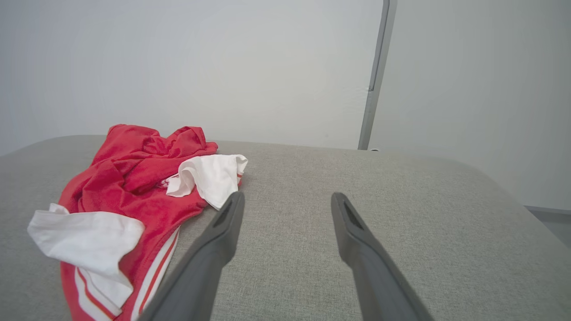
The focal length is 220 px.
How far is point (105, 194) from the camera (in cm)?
25.9
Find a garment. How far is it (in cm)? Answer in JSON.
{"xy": [213, 172], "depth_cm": 28.4}
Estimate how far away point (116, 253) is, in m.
0.189
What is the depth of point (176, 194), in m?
0.264
